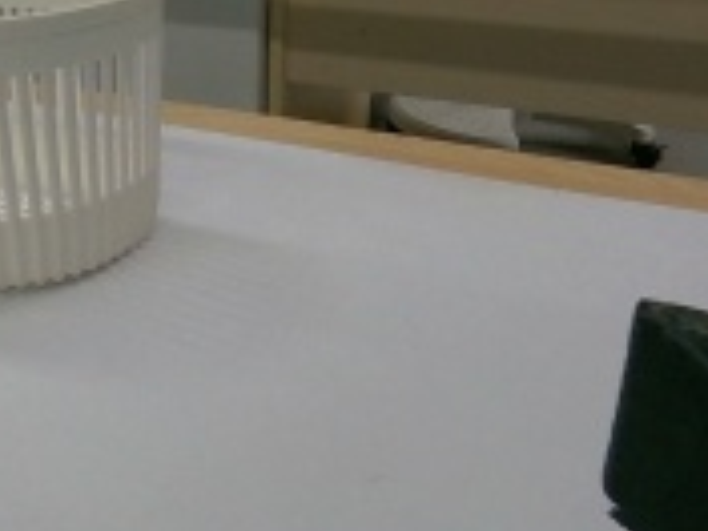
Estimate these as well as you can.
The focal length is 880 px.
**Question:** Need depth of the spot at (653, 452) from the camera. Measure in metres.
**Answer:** Maybe 0.094 metres.

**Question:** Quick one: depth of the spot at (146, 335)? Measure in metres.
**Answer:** It's roughly 0.287 metres from the lens.

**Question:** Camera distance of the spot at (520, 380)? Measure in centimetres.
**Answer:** That's 28.2 centimetres.

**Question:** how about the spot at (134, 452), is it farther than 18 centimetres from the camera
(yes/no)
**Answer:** Yes

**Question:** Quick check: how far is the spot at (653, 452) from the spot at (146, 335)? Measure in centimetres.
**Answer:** Around 21.6 centimetres.

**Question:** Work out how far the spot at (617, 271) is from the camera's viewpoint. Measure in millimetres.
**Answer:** Looks like 352 millimetres.

